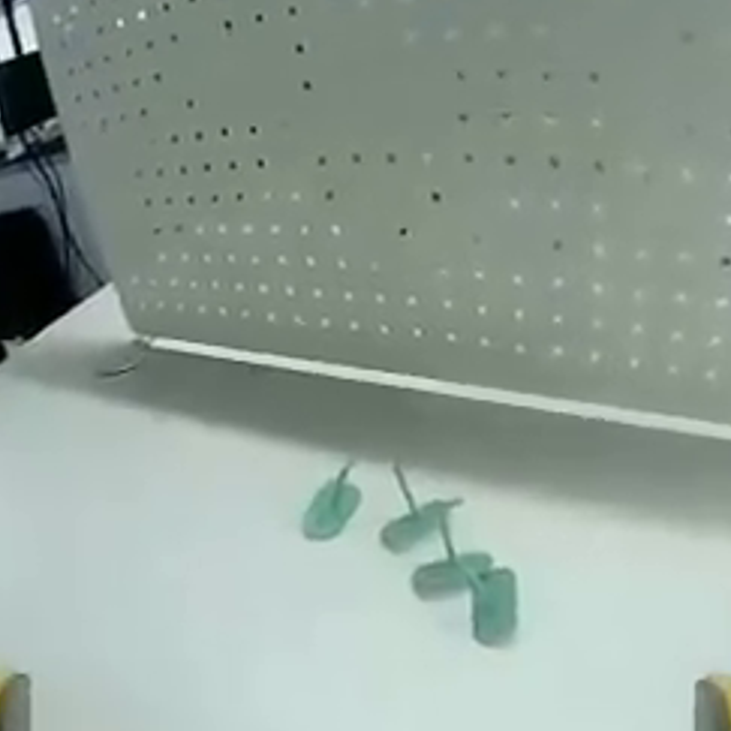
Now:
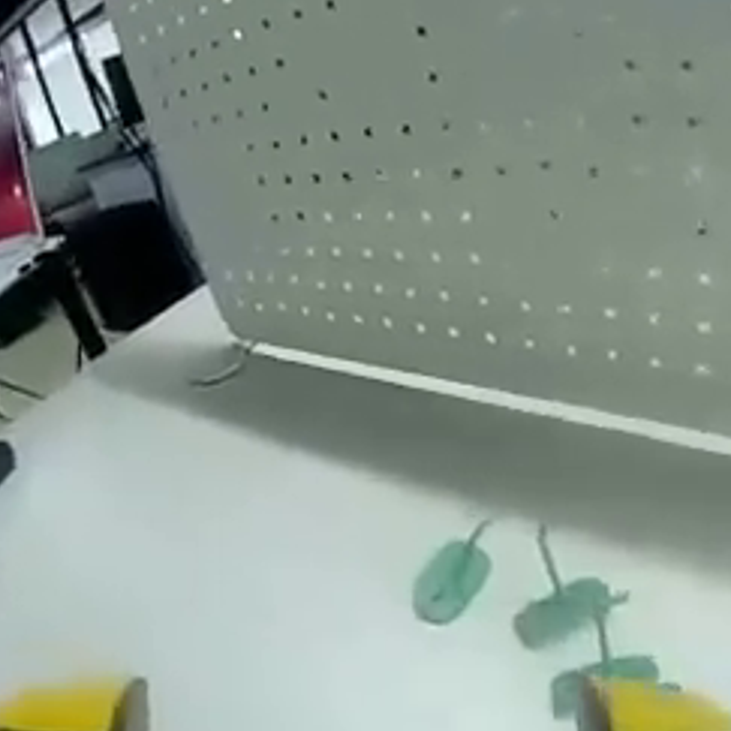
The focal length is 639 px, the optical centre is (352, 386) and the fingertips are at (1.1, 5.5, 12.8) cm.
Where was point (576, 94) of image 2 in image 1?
[425, 136]
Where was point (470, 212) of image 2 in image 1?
[339, 226]
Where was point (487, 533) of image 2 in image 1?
[357, 480]
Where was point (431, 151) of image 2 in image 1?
[309, 179]
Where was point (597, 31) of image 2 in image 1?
[449, 82]
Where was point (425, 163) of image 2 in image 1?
[303, 188]
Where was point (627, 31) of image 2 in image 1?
[474, 83]
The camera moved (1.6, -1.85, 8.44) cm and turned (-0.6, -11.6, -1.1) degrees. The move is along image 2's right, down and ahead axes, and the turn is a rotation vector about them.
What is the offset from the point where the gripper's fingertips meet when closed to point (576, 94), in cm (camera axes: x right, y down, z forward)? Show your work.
Same point in image 1: (425, 136)
Lens distortion: too large to triangulate
Depth by eye ≈ 25.3 cm
Right of the camera ≈ 10.1 cm
Down from the camera ≈ -13.1 cm
From the fingertips = (right, down, depth) − fingertips = (10.1, -13.1, 25.3) − (1.1, 5.5, 12.8) = (9.0, -18.6, 12.5) cm
Between the fingers? no
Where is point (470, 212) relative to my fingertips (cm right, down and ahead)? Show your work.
Same point in image 1: (339, 226)
Lens distortion: small
Without the rotation = (339, 226) rotated by (0.6, 11.6, 1.1) degrees = (473, 217)
Disparity in y = 217 − 212 = 5 px, too small to triangulate
Depth by eye ≈ 33.0 cm
Right of the camera ≈ 6.4 cm
Down from the camera ≈ -9.4 cm
From the fingertips = (right, down, depth) − fingertips = (6.4, -9.4, 33.0) − (1.1, 5.5, 12.8) = (5.3, -14.9, 20.2) cm
Between the fingers? no
